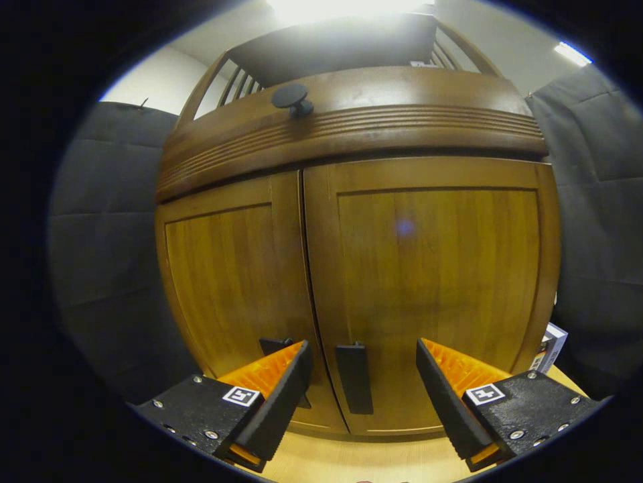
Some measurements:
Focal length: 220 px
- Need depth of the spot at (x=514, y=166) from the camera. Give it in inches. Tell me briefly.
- Depth: 5.1 inches.
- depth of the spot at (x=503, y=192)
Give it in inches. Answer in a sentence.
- Its depth is about 5.5 inches.
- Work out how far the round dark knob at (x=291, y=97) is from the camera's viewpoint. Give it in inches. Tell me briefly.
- 6.7 inches, roughly.
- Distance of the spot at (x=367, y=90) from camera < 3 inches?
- no
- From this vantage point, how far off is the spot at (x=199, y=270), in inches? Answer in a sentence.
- The camera is 10.3 inches from the spot at (x=199, y=270).
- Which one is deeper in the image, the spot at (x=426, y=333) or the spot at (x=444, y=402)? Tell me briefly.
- Looks like the spot at (x=426, y=333).
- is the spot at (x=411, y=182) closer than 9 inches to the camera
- yes
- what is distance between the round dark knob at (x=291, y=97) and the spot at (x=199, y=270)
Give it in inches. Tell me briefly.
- Approximately 10.3 inches.
